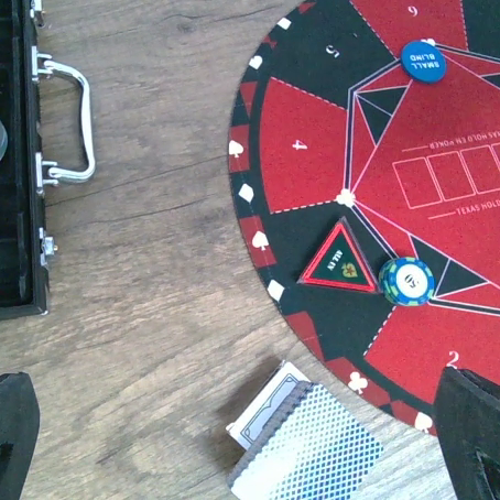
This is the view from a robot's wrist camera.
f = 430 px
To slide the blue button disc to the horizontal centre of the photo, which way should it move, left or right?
Left
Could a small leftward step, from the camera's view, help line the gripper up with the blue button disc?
No
